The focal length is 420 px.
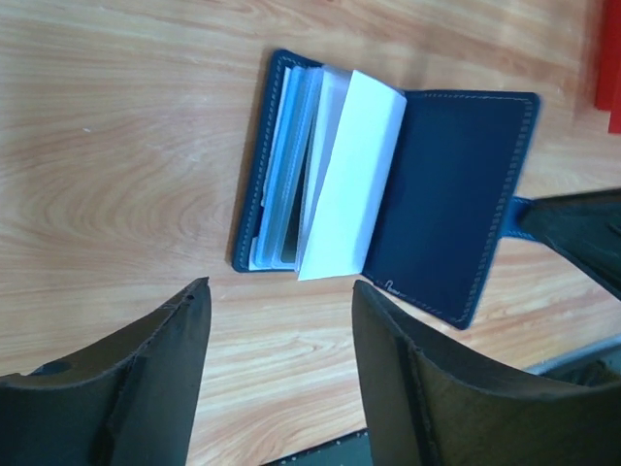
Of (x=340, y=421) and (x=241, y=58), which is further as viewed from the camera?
(x=340, y=421)

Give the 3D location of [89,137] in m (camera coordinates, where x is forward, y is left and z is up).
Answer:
(0.154, 0.084, 0.036)

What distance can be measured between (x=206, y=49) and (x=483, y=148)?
0.411 feet

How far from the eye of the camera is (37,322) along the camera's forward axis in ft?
0.533

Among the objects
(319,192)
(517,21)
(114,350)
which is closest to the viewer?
(114,350)

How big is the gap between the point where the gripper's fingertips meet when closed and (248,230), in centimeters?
5.5

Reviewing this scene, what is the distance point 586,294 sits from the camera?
0.465 meters

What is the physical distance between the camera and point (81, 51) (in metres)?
0.144

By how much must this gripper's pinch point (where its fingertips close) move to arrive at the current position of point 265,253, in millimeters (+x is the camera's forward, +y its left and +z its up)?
(54, 11, 9)

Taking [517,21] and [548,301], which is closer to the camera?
[517,21]

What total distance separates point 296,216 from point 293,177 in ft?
0.061

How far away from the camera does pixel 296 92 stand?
184mm

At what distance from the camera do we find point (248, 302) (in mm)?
219

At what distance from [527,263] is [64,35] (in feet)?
1.210

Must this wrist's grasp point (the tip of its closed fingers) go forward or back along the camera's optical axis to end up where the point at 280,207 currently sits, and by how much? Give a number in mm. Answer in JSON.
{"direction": "forward", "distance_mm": 48}

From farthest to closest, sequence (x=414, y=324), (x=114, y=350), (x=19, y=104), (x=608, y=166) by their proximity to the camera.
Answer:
(x=608, y=166) > (x=19, y=104) > (x=414, y=324) > (x=114, y=350)

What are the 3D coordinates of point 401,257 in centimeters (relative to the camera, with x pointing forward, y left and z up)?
(21.8, -4.6, -1.3)

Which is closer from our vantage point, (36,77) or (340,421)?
(36,77)

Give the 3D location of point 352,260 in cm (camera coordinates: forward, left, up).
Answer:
(22.3, -2.2, -1.5)

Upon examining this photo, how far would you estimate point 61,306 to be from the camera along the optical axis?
166 mm

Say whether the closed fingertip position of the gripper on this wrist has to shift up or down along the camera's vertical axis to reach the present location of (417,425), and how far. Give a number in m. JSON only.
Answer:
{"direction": "down", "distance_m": 0.017}

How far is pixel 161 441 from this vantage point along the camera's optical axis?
0.282 ft

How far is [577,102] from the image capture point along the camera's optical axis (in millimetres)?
336

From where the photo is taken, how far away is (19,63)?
135 mm

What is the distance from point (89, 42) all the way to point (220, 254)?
10.3 cm

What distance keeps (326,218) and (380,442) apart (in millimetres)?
108

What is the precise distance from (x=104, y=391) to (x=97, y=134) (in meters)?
0.126
